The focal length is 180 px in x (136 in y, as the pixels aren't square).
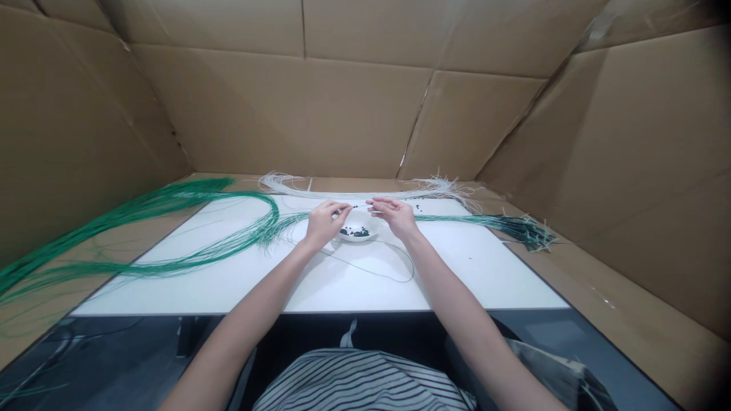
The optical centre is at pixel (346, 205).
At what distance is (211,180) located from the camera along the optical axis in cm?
59.6

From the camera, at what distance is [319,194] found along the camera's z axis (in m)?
0.585

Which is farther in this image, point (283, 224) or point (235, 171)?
point (235, 171)

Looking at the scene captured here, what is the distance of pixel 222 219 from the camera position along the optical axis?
0.451 metres

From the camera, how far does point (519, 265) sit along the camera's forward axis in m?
0.375

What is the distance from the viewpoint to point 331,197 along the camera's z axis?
1.881 ft

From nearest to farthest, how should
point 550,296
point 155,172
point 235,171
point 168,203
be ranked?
point 550,296, point 168,203, point 155,172, point 235,171

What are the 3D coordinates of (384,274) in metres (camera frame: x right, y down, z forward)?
(0.071, 0.171, 0.335)

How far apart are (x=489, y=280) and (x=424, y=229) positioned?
0.584ft

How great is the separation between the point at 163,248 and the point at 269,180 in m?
0.375

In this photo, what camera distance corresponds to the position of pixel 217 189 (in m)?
0.566

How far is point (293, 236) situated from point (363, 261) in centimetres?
17.5

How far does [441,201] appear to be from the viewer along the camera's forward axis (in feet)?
1.953

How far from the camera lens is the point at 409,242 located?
322mm

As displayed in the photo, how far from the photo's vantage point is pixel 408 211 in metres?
0.343

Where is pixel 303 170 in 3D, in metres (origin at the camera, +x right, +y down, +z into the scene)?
(-0.169, -0.180, 0.714)

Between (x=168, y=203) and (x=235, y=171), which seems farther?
(x=235, y=171)

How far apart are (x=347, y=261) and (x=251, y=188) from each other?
1.467 ft

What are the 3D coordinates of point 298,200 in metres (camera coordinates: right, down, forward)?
(-0.145, -0.018, 0.548)

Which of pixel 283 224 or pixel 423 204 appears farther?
pixel 423 204

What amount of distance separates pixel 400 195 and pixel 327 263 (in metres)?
0.393

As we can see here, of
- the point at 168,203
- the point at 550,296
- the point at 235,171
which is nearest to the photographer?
the point at 550,296

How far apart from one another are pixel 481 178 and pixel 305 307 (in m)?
0.867
